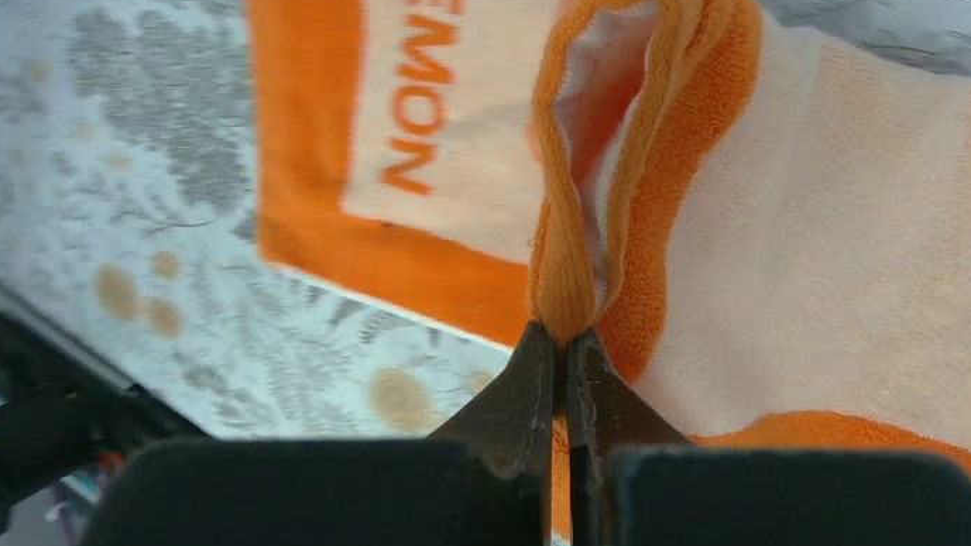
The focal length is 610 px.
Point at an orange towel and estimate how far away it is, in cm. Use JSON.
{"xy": [846, 237], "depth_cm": 23.8}
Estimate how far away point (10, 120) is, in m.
0.387
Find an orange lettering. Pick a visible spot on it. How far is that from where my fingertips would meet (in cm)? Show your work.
Where the fingertips would meet: pixel (563, 330), depth ≈ 14.9 cm
Orange lettering: pixel (422, 151), depth ≈ 28.7 cm
Forward = object depth - fingertip depth = 28.7 - 14.9 = 13.8 cm
Right of the fingertips ≈ -6.7 cm
Down from the fingertips ≈ -6.8 cm
Straight-line distance = √(forward² + right² + down²) = √(13.8² + (-6.7)² + (-6.8)²) = 16.8 cm
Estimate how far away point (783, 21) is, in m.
0.238
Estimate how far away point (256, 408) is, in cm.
38.8
